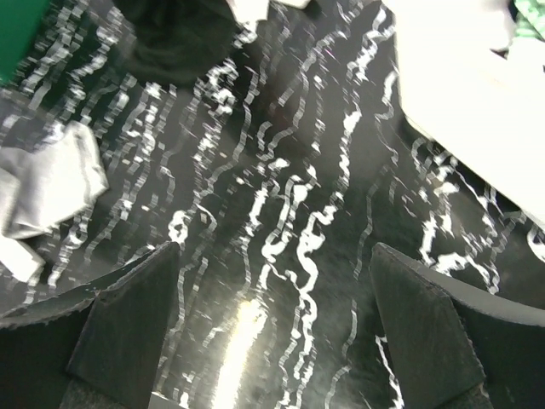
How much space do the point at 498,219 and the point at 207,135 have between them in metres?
0.360

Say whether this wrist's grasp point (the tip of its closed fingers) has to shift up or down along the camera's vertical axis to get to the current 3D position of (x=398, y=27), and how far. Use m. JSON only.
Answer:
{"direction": "up", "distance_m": 0.164}

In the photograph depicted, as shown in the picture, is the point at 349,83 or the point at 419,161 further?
the point at 349,83

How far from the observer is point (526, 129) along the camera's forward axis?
221 millimetres

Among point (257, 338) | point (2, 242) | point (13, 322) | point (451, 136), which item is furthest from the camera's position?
point (2, 242)

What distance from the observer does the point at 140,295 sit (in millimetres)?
108

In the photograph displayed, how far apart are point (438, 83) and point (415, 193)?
122mm

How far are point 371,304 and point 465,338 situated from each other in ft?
0.875

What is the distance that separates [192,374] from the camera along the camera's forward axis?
35.0cm

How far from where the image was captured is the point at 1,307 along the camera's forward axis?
0.450m

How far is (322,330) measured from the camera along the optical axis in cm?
33.1

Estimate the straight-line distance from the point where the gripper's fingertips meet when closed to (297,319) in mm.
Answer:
216

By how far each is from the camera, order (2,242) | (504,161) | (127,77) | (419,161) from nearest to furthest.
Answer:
(504,161), (419,161), (2,242), (127,77)

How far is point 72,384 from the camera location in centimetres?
7.3

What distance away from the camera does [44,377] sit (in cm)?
6.4

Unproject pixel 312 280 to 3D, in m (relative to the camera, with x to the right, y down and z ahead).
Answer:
(0.038, 0.076, 0.352)

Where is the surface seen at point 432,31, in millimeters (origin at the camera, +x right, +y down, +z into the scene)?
(107, -121, 225)

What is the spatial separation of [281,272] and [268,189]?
10.2 centimetres

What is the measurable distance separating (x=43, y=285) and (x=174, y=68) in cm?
36.2

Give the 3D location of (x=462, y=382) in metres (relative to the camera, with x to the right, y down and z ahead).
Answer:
(0.043, 0.040, 0.076)

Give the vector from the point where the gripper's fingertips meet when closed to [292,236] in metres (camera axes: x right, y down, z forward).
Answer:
(0.020, 0.012, 0.226)

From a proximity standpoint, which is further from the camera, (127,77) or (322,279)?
(127,77)

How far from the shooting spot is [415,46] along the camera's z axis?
0.859ft

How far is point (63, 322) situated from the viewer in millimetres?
70

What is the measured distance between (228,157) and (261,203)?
8.5cm

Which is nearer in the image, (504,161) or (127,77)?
(504,161)

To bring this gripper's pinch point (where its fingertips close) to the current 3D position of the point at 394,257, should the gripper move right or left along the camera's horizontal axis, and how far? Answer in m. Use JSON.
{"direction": "right", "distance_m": 0.045}
